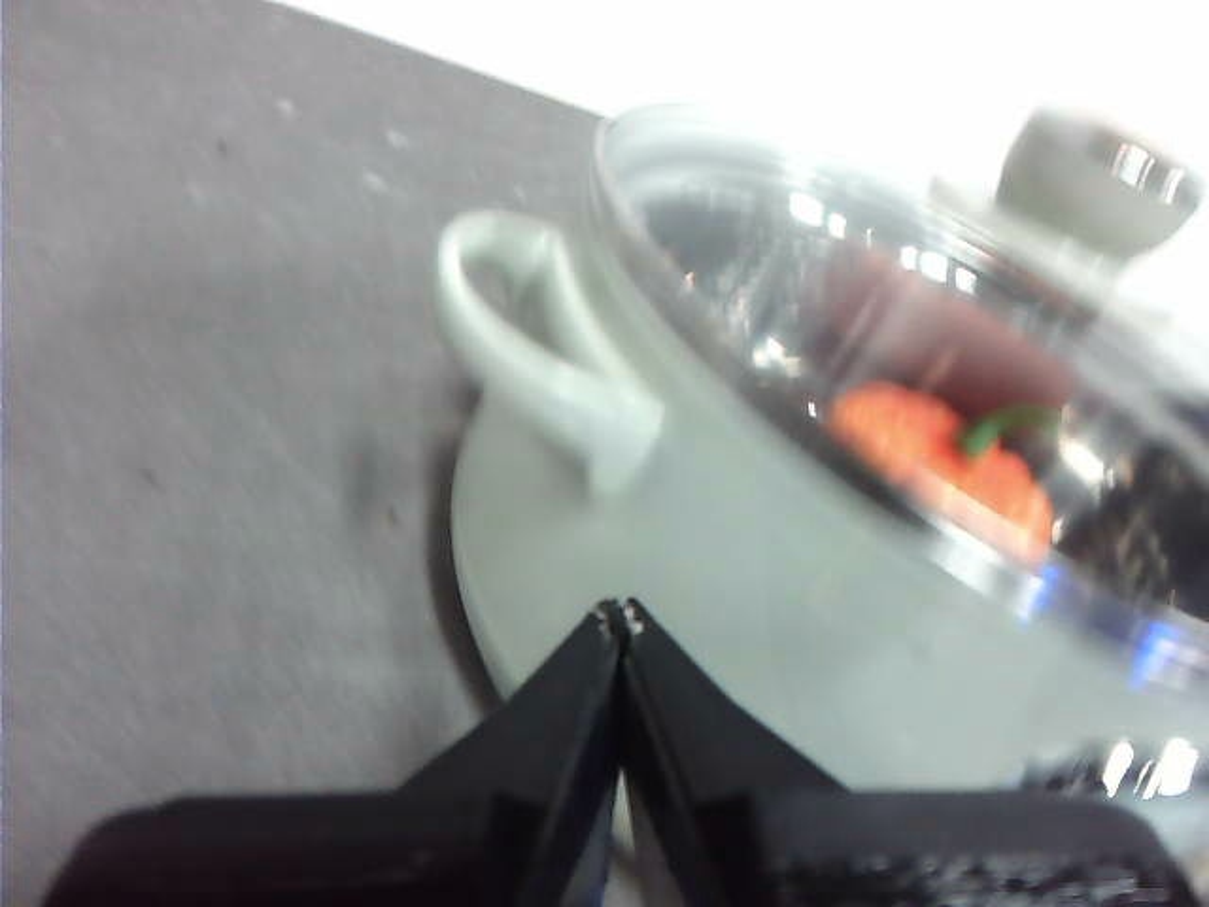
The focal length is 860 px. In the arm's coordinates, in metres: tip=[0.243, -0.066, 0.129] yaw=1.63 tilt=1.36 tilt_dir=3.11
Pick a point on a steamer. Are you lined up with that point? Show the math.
Steamer: at (754, 567)
Going straight down, the gripper lands: below the picture
Offset right in the picture ≈ 0.034 m
Offset up in the picture ≈ 0.039 m
Picture right, in the arm's axes = (cos(yaw), sin(yaw)) = (cos(1.63), sin(1.63)) = (-0.059, 0.998)
Picture up, in the arm's axes = (-sin(yaw), cos(yaw)) = (-0.998, -0.059)
Move = offset right × picture right + offset up × picture up = 0.034 × (-0.059, 0.998) + 0.039 × (-0.998, -0.059) = (-0.041, 0.032) m
Target = tip + move = (0.243, -0.066) + (-0.041, 0.032) = (0.202, -0.034) m
Distance to move = √((-0.041)² + 0.032²) = 0.052 m
Lined up (within 0.02 m)? 0.052 ≥ 0.02, so no
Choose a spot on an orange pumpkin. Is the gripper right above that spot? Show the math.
Orange pumpkin: at (941, 460)
Going straight down, the gripper lands: below the picture
Offset right in the picture ≈ 0.139 m
Offset up in the picture ≈ 0.163 m
Picture right, in the arm's axes = (cos(yaw), sin(yaw)) = (cos(1.63), sin(1.63)) = (-0.059, 0.998)
Picture up, in the arm's axes = (-sin(yaw), cos(yaw)) = (-0.998, -0.059)
Move = offset right × picture right + offset up × picture up = 0.139 × (-0.059, 0.998) + 0.163 × (-0.998, -0.059) = (-0.171, 0.129) m
Target = tip + move = (0.243, -0.066) + (-0.171, 0.129) = (0.072, 0.063) m
Distance to move = √((-0.171)² + 0.129²) = 0.214 m
Lined up (within 0.02 m)? 0.214 ≥ 0.02, so no
